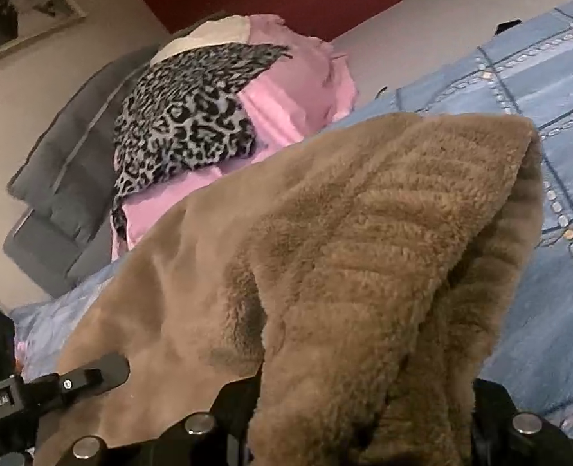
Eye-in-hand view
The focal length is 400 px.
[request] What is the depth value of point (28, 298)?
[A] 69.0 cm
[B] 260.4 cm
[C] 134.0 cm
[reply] [C] 134.0 cm
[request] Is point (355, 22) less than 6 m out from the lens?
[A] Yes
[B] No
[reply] [A] Yes
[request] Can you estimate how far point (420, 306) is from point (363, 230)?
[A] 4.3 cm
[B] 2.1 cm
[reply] [B] 2.1 cm
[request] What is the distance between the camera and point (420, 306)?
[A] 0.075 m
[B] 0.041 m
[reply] [A] 0.075 m
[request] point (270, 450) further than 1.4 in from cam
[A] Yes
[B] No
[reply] [A] Yes
